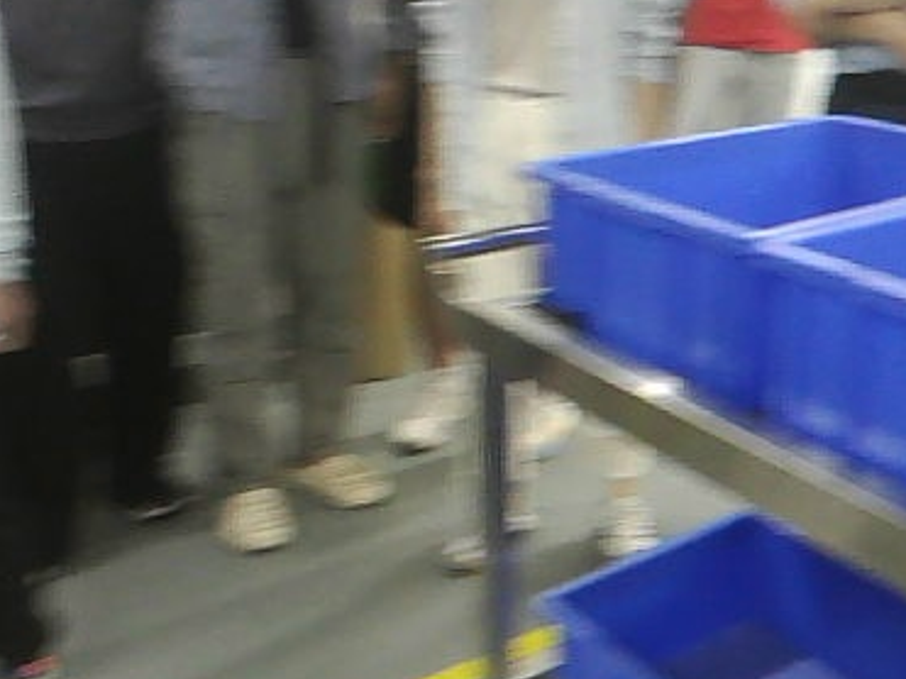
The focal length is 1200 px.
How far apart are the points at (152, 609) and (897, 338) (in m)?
1.94
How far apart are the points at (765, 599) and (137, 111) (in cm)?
161.4
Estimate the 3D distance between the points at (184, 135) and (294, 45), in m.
0.37
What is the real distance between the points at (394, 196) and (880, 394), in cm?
196.7
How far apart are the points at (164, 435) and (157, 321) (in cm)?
26.1
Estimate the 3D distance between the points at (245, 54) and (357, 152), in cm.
26.7
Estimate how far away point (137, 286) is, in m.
2.58
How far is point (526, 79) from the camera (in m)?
2.06
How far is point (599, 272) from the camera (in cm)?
122.0
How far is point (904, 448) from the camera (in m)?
0.94
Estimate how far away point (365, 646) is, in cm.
225.2
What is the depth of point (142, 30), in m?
2.30
